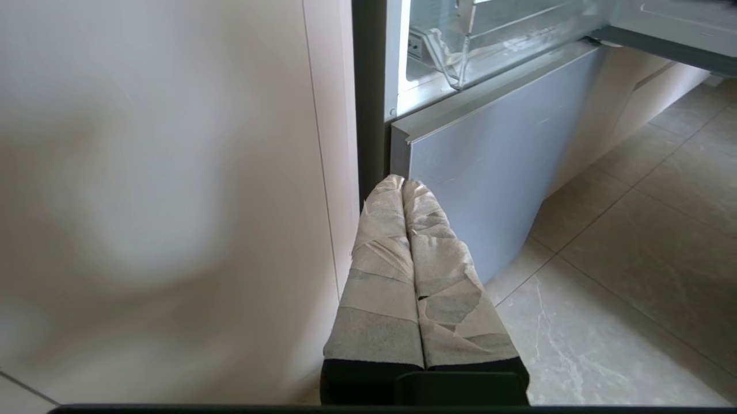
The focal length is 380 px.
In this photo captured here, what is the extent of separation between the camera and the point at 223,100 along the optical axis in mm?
410

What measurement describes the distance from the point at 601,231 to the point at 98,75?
5.279 ft

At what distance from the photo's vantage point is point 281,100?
1.508ft

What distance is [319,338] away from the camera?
2.968 feet

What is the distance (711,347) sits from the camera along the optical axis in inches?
44.91

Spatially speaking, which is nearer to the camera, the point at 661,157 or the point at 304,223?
the point at 304,223

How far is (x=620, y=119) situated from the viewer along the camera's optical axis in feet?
4.890

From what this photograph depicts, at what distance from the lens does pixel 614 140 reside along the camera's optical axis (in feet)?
5.391

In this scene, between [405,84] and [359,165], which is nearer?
[405,84]

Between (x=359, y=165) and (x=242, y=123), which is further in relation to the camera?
(x=359, y=165)

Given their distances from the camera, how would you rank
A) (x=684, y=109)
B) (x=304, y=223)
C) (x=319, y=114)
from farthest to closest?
1. (x=684, y=109)
2. (x=304, y=223)
3. (x=319, y=114)

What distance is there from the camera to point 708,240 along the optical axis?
1422 millimetres

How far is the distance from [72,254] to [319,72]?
34.4 cm

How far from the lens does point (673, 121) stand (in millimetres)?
1950

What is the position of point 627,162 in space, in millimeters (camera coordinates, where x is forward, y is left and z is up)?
(1727, -1191, 221)

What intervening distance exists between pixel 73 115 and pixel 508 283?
4.131ft

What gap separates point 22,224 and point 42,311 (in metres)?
0.123

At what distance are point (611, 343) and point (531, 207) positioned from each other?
0.496 m

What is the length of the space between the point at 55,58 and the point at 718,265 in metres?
1.857

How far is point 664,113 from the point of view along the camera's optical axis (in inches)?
78.30

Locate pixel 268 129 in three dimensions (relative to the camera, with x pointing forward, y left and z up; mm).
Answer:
(469, 125, 101)

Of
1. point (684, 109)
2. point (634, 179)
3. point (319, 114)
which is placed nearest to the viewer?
point (319, 114)

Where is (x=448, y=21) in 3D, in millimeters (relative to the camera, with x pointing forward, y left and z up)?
(523, -111, 263)
